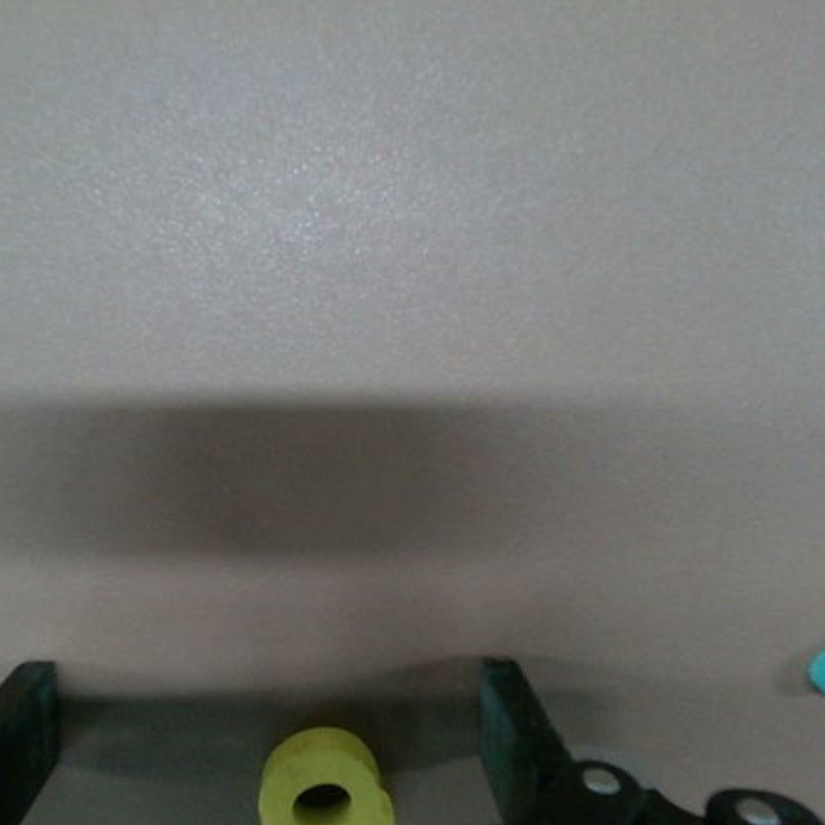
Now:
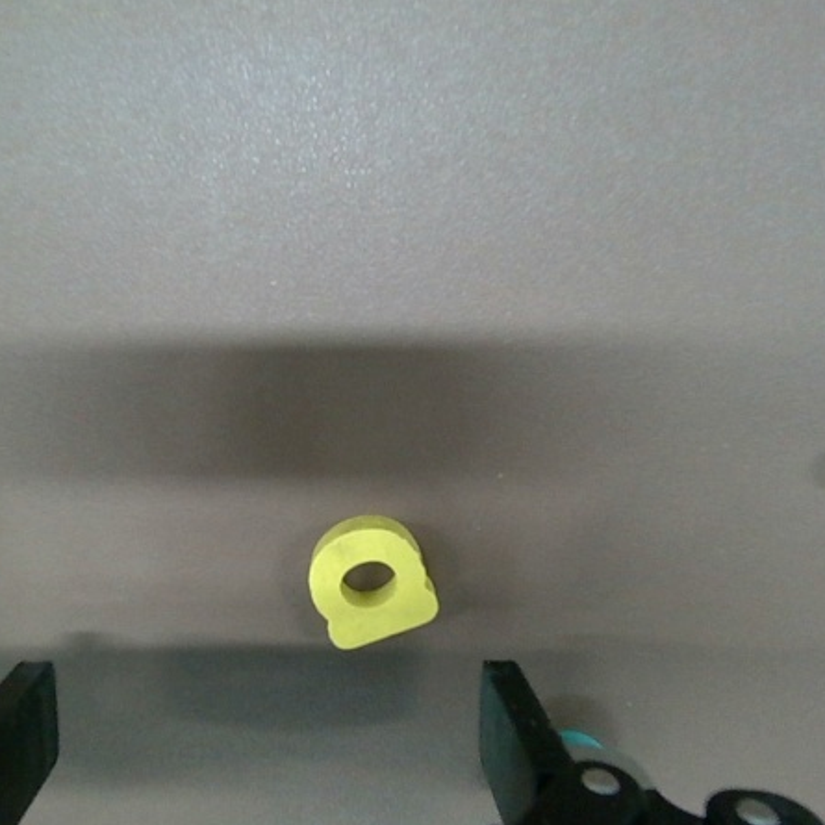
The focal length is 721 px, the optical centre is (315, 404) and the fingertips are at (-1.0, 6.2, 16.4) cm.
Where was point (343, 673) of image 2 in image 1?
out of view
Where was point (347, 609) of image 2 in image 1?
out of view
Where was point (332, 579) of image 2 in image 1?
[284, 803]
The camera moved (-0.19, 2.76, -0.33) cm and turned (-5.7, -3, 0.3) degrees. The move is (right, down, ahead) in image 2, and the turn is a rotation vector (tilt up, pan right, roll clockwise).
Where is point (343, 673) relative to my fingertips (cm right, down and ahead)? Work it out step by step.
In image 1: out of view, so can't triangulate
Depth ≈ 16.3 cm
Right of the camera = (x - centre x) * depth / focal length = (343 - 315) * 16.3 / 721 = 0.6 cm
Down from the camera = (y - centre y) * depth / focal length = (673 - 404) * 16.3 / 721 = 6.1 cm
From the fingertips = (right, down, depth) - fingertips = (0.6, 6.1, 16.3) - (-1.0, 6.2, 16.4) = (1.6, -0.1, -0.1) cm
Between the fingers? yes
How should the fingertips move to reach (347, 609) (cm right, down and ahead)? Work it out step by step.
In image 1: out of view, so can't triangulate
Depth ≈ 15.2 cm
Right of the camera = (x - centre x) * depth / focal length = (347 - 315) * 15.2 / 721 = 0.7 cm
Down from the camera = (y - centre y) * depth / focal length = (609 - 404) * 15.2 / 721 = 4.3 cm
From the fingertips = (right, down, depth) - fingertips = (0.7, 4.3, 15.2) - (-1.0, 6.2, 16.4) = (1.7, -1.9, -1.2) cm
Between the fingers? no
